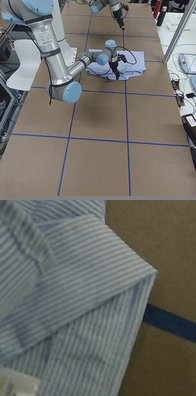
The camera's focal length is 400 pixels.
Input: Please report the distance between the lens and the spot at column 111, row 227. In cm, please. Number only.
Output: 20.0
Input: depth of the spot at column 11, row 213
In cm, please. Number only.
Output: 16.0
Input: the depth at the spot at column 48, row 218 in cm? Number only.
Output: 18.9
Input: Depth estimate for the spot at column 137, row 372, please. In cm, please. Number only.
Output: 19.4
